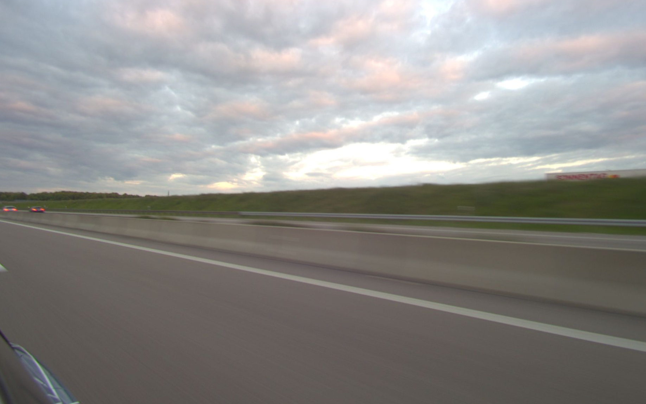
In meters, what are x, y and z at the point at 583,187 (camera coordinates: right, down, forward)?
(18.53, -1.00, 25.04)

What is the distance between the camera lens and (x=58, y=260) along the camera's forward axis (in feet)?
31.8

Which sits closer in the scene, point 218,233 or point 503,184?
point 218,233

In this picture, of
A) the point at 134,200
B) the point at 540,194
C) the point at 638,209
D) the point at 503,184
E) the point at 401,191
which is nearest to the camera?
the point at 638,209

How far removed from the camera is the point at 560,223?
20014 mm

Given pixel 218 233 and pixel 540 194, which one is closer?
pixel 218 233

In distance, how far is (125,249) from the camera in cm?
1197

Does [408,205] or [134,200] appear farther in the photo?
[134,200]

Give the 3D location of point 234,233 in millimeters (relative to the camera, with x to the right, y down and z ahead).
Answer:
(-2636, 917, 10405)

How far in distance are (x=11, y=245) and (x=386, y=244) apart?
582 inches

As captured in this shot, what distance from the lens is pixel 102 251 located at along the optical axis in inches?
459

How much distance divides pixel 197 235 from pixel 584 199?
2525 cm

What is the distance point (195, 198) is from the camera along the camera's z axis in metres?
61.5

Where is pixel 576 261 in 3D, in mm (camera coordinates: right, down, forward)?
(3592, 821, 4988)

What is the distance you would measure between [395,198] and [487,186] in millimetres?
8035

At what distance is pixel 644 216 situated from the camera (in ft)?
68.2

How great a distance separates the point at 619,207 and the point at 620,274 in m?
23.2

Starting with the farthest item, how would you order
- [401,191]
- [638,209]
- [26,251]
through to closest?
[401,191] → [638,209] → [26,251]

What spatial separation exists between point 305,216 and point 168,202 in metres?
42.7

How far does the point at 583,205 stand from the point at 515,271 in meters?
23.4

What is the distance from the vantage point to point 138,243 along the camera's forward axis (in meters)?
13.9

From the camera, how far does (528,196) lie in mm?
26279

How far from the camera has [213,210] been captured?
52.2 meters
